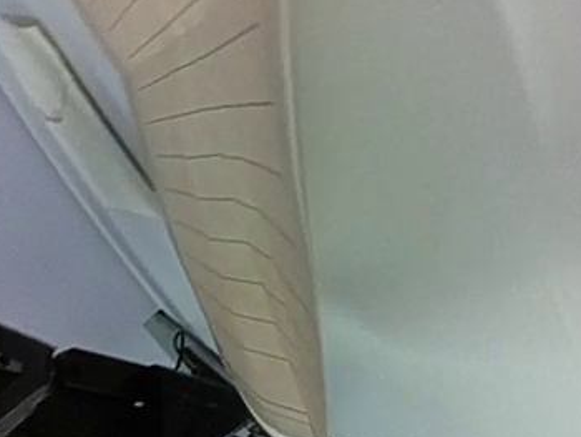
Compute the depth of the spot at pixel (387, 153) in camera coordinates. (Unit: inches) 4.3
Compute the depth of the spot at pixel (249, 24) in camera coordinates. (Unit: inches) 4.5
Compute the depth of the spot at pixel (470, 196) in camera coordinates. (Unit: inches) 3.8
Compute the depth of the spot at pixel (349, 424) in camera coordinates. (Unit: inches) 12.5
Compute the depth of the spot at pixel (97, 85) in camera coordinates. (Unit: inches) 10.0
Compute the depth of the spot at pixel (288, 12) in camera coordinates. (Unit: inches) 4.1
